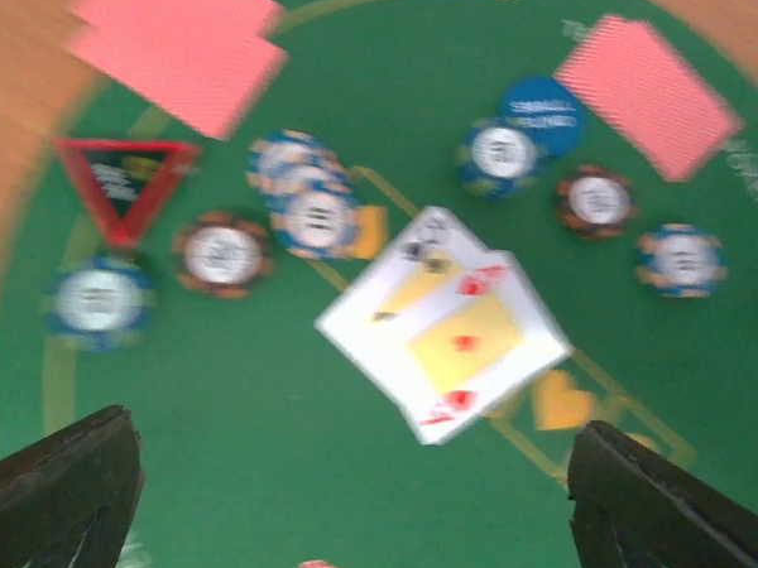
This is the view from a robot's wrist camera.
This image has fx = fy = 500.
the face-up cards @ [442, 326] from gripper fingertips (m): 0.160
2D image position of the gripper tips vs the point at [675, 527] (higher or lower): higher
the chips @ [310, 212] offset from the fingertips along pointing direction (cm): 15.9
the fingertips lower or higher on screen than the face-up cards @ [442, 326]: lower
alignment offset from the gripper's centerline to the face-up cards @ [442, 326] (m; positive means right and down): (0.041, 0.062)
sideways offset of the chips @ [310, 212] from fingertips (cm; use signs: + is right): -2.6
